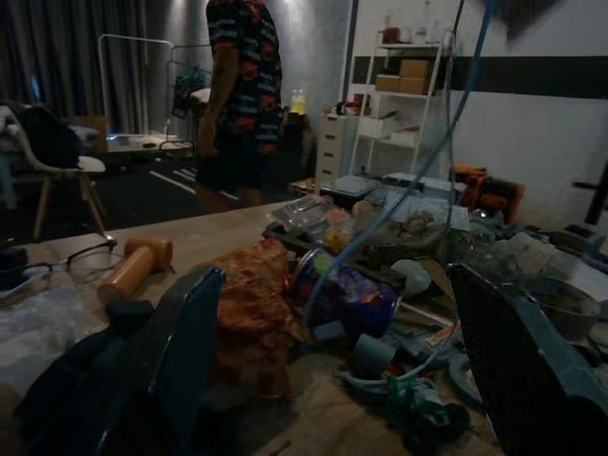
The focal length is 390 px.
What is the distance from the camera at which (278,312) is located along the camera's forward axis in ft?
1.043

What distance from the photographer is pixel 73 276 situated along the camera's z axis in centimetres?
42.7

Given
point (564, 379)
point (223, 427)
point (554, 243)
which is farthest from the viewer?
point (554, 243)

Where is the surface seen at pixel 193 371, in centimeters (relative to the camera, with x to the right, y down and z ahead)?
(-2.4, 3.1, 7.9)

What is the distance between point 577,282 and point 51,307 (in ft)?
2.015

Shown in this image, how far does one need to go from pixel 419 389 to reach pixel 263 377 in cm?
11.9

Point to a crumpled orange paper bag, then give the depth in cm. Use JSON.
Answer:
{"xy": [250, 297], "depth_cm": 32.2}

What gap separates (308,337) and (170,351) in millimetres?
294

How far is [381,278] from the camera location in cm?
42.8

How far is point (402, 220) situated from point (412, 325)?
22.3cm

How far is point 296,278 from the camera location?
374 mm

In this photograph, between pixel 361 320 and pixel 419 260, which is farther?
pixel 419 260

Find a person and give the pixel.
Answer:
[241,94]

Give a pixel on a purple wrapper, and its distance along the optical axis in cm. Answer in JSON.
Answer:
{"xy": [350, 297], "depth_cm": 35.8}

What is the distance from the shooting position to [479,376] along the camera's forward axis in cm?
8.9

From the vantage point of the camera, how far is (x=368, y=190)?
794mm

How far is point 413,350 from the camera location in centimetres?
34.2

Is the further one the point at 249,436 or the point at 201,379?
the point at 249,436

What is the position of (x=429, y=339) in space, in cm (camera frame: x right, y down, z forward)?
(11.6, 11.6, 37.6)

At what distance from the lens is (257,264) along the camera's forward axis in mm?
350
